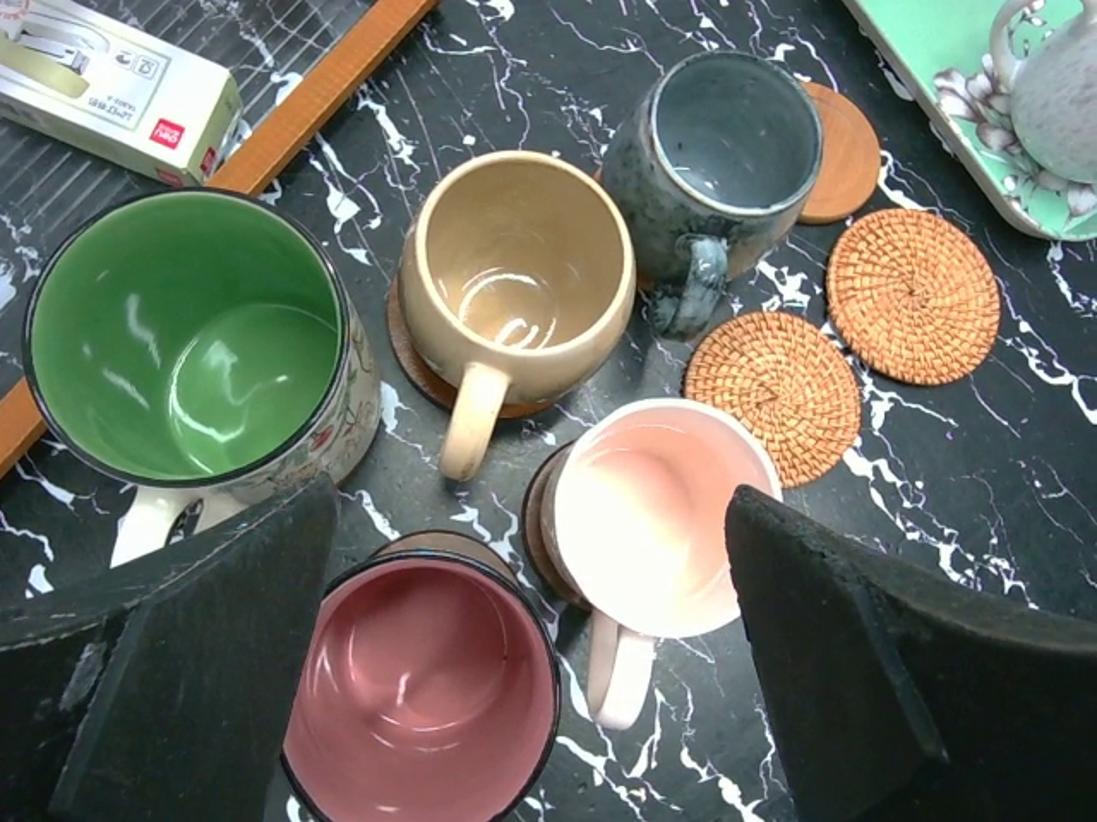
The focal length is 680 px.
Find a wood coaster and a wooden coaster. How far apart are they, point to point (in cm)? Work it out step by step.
Wood coaster: pixel (844, 189), depth ≈ 38.9 cm
Wooden coaster: pixel (912, 290), depth ≈ 38.3 cm
Difference in the image plane ≈ 7.0 cm
Depth difference = 38.9 - 38.3 = 0.6 cm
Distance = √(difference in the image plane² + depth difference²) = √(7.0² + 0.6²) = 7.0 cm
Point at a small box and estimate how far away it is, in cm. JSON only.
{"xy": [86, 77], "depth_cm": 30.7}
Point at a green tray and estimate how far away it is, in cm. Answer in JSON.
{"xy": [935, 41], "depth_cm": 42.0}
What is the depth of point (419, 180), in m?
0.365
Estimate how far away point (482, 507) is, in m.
0.336
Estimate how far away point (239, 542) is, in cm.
10.5
